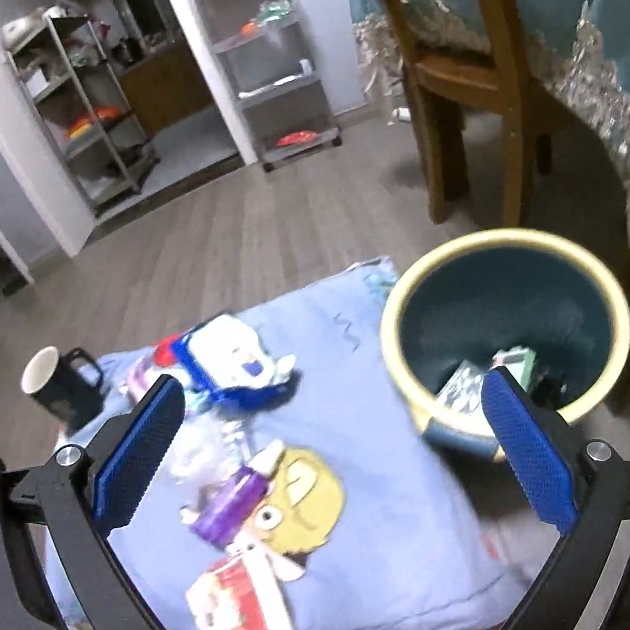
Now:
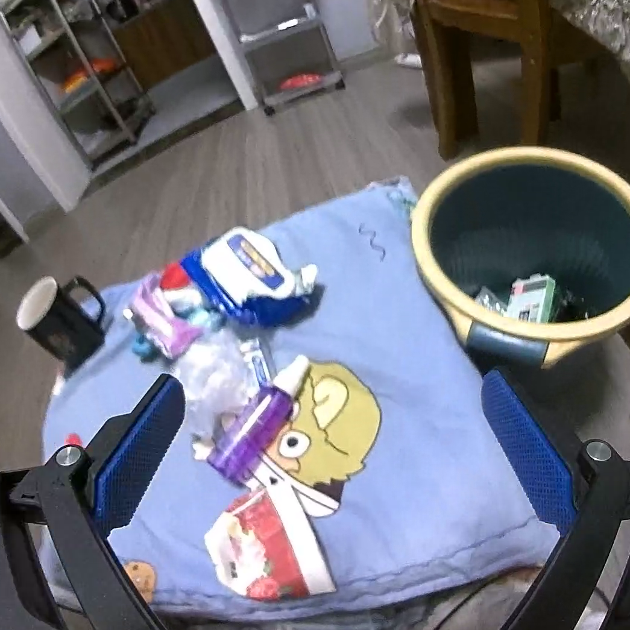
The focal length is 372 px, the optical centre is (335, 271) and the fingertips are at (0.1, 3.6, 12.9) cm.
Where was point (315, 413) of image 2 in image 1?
[287, 492]
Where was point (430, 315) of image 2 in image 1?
[393, 408]
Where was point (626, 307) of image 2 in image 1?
[592, 395]
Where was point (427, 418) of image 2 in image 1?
[385, 503]
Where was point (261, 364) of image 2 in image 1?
[242, 444]
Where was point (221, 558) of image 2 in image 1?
[201, 610]
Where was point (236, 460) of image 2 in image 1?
[217, 528]
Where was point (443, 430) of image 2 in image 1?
[398, 514]
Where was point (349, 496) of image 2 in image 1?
[313, 565]
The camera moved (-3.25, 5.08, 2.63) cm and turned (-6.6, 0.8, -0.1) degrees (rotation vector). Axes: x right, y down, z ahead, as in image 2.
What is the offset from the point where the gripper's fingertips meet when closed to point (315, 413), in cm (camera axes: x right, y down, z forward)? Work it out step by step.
Same point in image 1: (287, 492)
Lens distortion: too large to triangulate
Estimated depth ~ 29.9 cm
Right of the camera ~ -1.8 cm
Down from the camera ~ 12.1 cm
Offset = (right, down, depth) - fingertips = (-1.8, 12.1, 29.9) - (0.1, 3.6, 12.9) = (-1.9, 8.5, 17.0) cm
Between the fingers? no
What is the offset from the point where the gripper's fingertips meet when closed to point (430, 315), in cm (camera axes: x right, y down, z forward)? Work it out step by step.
Same point in image 1: (393, 408)
Lens distortion: too large to triangulate
Estimated depth ~ 32.0 cm
Right of the camera ~ 8.4 cm
Down from the camera ~ 3.9 cm
Offset = (right, down, depth) - fingertips = (8.4, 3.9, 32.0) - (0.1, 3.6, 12.9) = (8.3, 0.3, 19.1) cm
Between the fingers? no
